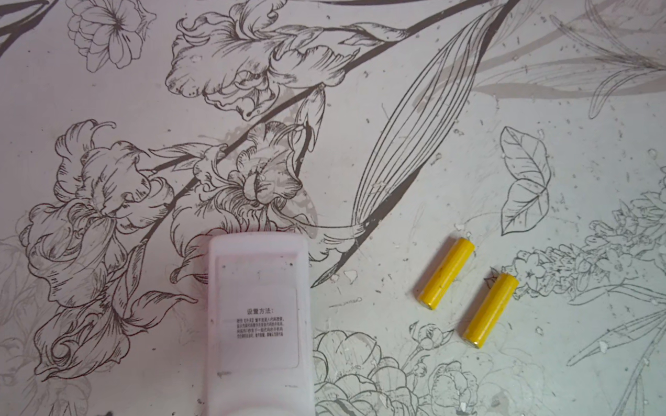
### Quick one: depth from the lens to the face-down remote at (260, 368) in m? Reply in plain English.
Maybe 0.174m.

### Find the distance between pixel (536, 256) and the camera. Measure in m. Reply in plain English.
The camera is 0.227m from pixel (536, 256).

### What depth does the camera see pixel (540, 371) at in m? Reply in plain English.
It's roughly 0.210m from the lens.

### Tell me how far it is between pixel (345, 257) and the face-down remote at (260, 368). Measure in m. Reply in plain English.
0.076m or so.

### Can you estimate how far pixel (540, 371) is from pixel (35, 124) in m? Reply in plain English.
0.329m or so.

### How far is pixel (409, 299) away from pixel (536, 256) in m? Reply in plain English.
Roughly 0.081m in a straight line.

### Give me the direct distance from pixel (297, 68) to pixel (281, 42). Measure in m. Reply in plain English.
I'd say 0.021m.

